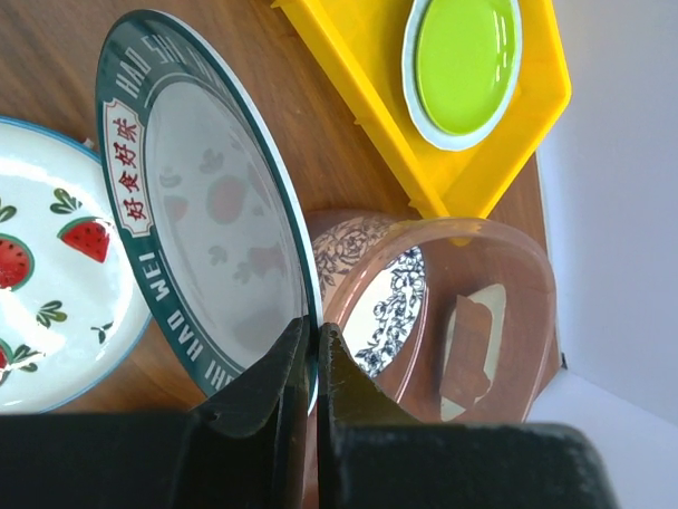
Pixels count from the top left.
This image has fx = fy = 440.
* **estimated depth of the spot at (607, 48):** 50 cm
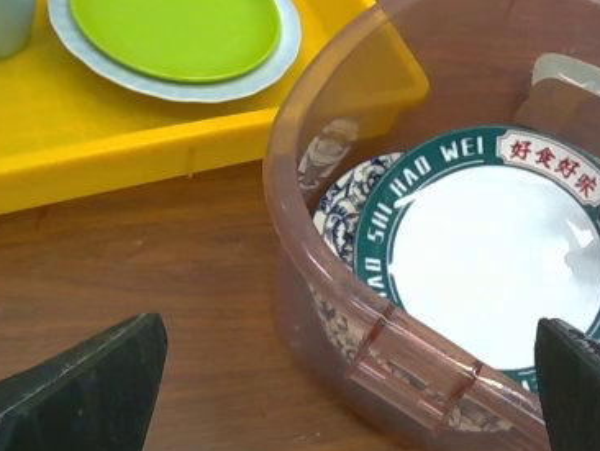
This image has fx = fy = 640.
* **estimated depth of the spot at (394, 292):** 41 cm
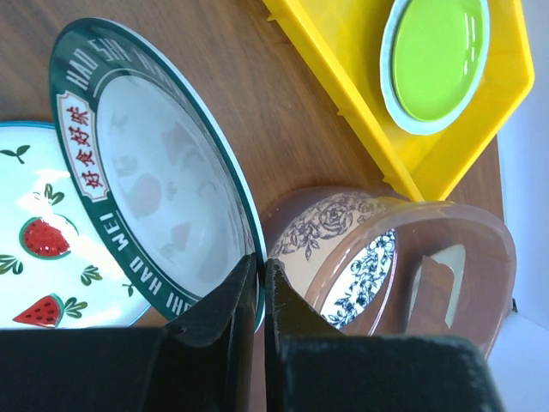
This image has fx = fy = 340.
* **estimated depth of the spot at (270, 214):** 39 cm
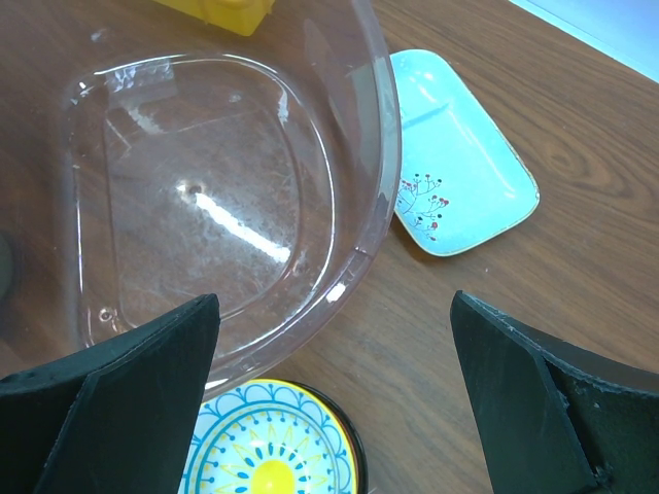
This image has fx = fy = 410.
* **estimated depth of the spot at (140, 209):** 40 cm
